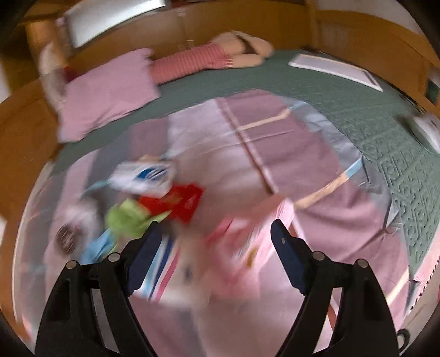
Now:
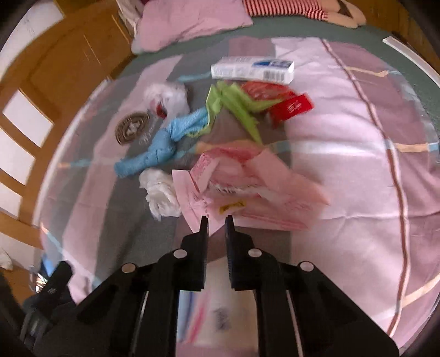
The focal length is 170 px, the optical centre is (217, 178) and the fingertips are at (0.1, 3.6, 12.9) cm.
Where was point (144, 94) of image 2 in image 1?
[66, 213]
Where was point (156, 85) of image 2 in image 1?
[71, 208]
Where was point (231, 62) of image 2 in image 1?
[123, 173]
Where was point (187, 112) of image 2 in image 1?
[99, 230]
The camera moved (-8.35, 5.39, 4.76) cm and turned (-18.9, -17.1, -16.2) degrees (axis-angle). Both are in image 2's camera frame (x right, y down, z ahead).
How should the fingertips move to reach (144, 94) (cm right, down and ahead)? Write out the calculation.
Same point in image 1: (66, 213)
Lens distortion: too large to triangulate
Depth by eye ≈ 24.2 cm
Right of the camera ≈ -12.4 cm
Down from the camera ≈ -14.1 cm
From the fingertips = (right, down, depth) − fingertips = (-12.4, -14.1, 24.2) − (0.1, 3.6, 12.9) = (-12.5, -17.7, 11.3) cm
Between the fingers? no
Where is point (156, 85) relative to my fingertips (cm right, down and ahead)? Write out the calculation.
Same point in image 1: (71, 208)
Lens distortion: too large to triangulate
Depth by eye ≈ 22.6 cm
Right of the camera ≈ -9.8 cm
Down from the camera ≈ -14.6 cm
From the fingertips = (right, down, depth) − fingertips = (-9.8, -14.6, 22.6) − (0.1, 3.6, 12.9) = (-9.9, -18.2, 9.7) cm
Between the fingers? no
